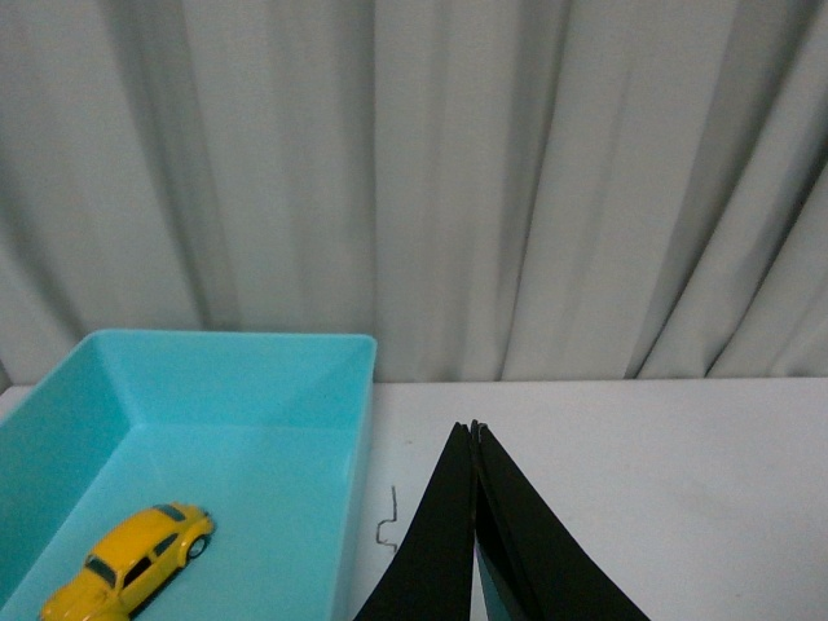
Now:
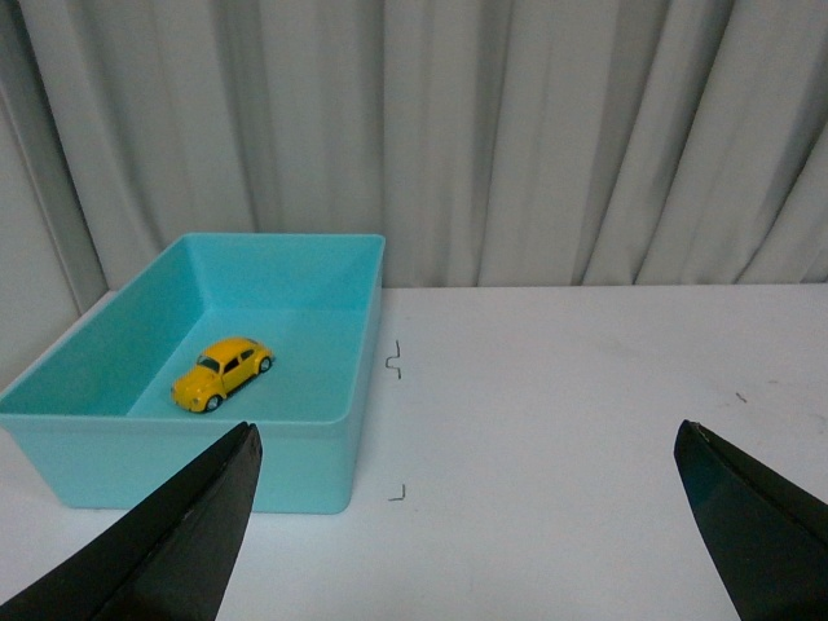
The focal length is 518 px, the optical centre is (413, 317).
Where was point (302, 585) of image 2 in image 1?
out of view
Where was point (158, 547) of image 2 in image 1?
on the gripper
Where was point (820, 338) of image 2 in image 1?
out of view
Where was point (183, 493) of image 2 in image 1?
on the gripper
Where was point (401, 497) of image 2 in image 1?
hidden
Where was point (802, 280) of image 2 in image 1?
out of view
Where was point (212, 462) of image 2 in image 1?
on the gripper
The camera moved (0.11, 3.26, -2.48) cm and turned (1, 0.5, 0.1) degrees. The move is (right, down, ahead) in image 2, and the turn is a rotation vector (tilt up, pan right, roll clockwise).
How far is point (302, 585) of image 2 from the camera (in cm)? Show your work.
Match in image 1: out of view, so can't triangulate
Estimated depth ≈ 33.8 cm
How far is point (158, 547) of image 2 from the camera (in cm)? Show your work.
Match in image 1: it moves with the camera, so can't triangulate
Estimated depth ≈ 6.8 cm
